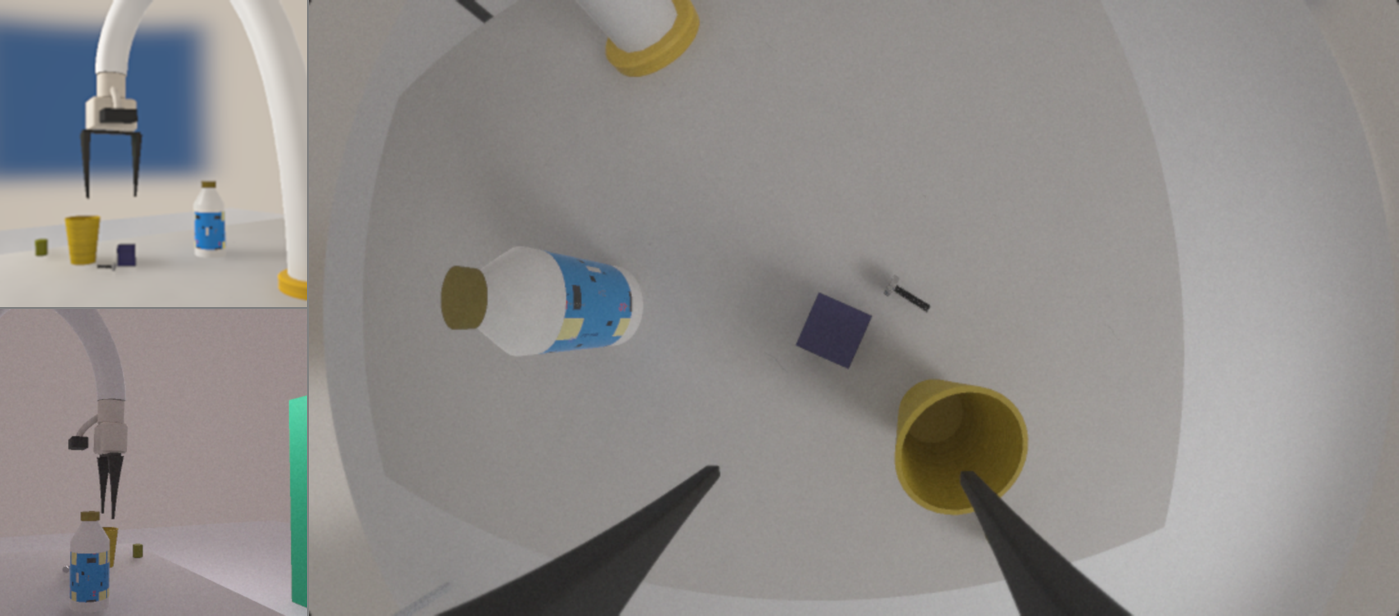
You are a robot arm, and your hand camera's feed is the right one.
- Tell me how much farther the gripper must advance to line up with the bottle.
- About 1.3 centimeters along the axis.
- By how much, and which way, is the cup off to the side of the gripper?
- 7.0 centimeters right to line up with the cup.
- Please say distance from gripper finger tip until the cube.
- About 9.9 centimeters straight-line.
- Relative to the gripper's current aim, how far over and up or down is the bottle?
- Shift it 15.1 centimeters left and 6.7 centimeters up.
- how far left-right is the bolt relative to the hand
- About 3.6 centimeters right, I think.
- how far do I still have to push forward to be even with the cup
- 10.0 centimeters more.
